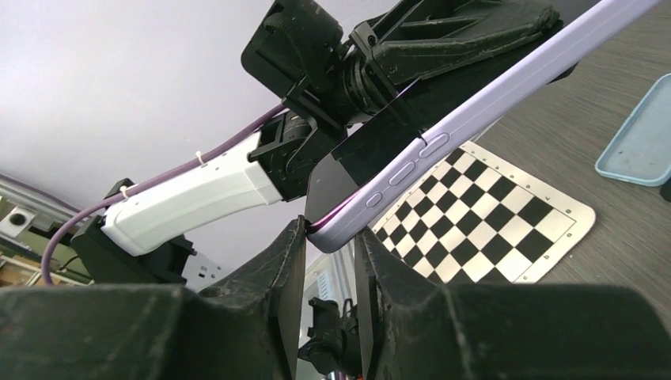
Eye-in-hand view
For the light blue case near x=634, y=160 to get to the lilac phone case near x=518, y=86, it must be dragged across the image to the left.
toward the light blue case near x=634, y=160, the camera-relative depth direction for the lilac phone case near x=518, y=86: farther
